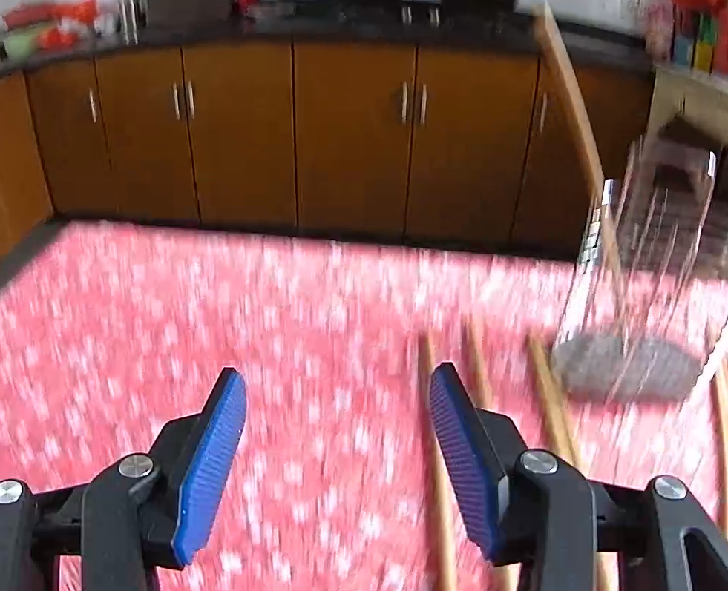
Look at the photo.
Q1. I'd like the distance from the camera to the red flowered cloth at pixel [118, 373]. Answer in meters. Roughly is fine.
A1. 0.29 metres

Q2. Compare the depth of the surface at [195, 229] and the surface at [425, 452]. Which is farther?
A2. the surface at [195, 229]

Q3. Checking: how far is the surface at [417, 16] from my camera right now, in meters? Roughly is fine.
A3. 1.29 metres

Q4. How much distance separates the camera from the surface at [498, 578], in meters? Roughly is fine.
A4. 0.19 metres

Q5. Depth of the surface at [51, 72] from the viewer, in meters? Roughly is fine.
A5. 1.26 metres

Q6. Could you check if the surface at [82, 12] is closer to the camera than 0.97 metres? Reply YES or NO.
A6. NO

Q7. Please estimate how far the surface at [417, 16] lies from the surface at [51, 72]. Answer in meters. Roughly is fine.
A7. 1.35 metres

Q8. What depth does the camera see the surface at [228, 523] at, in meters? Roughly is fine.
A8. 0.21 metres

